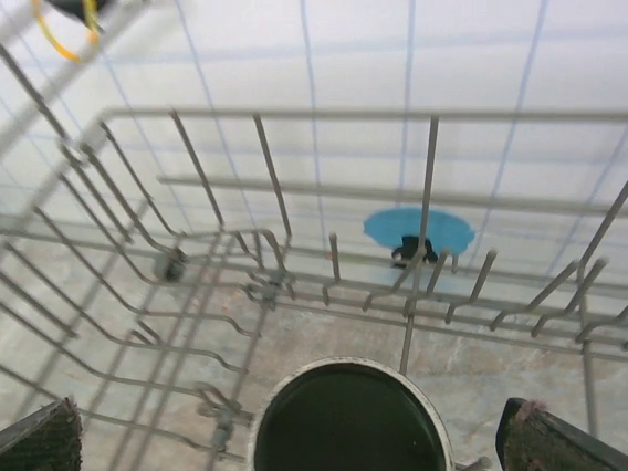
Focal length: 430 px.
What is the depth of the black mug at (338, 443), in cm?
16.6
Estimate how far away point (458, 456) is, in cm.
28.4
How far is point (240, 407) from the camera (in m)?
0.31
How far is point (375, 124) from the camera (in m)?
0.29
